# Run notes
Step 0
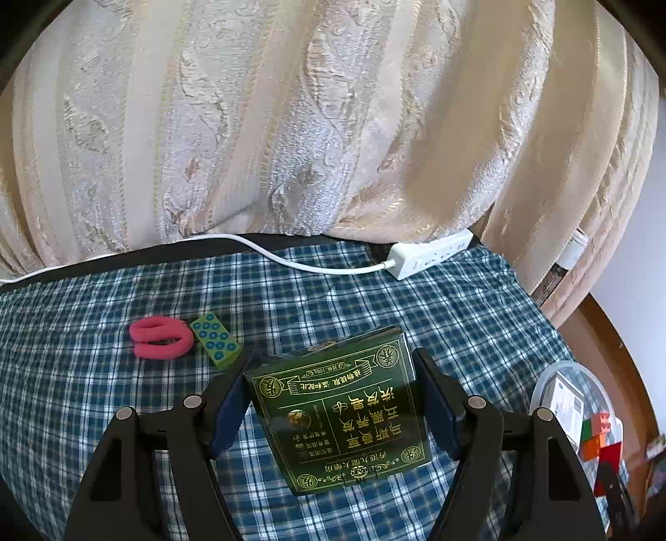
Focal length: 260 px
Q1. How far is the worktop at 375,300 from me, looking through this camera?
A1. Close to 320 mm.

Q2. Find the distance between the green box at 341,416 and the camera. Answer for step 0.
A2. 91 mm, roughly.

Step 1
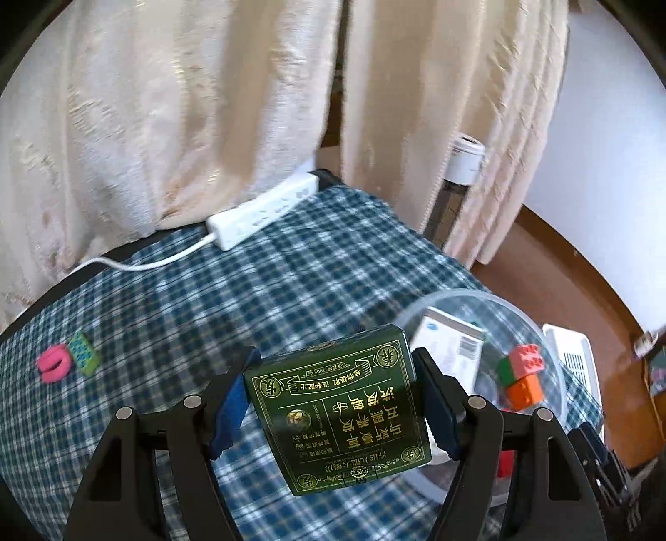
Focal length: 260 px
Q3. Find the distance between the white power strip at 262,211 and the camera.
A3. Depth: 339 mm.

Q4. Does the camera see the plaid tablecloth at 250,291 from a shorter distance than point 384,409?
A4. No.

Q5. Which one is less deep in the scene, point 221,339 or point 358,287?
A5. Going with point 221,339.

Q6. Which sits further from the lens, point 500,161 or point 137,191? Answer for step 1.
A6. It would be point 500,161.

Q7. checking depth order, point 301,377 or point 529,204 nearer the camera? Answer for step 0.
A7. Should be point 301,377.

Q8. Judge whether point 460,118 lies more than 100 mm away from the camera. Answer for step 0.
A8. Yes.

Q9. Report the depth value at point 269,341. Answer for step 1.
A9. I'd say 244 mm.

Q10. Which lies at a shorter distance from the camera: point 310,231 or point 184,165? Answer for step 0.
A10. The nearer one is point 184,165.

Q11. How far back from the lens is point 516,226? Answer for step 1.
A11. The camera is 1850 mm from point 516,226.

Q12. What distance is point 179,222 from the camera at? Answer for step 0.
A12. 317 mm, roughly.

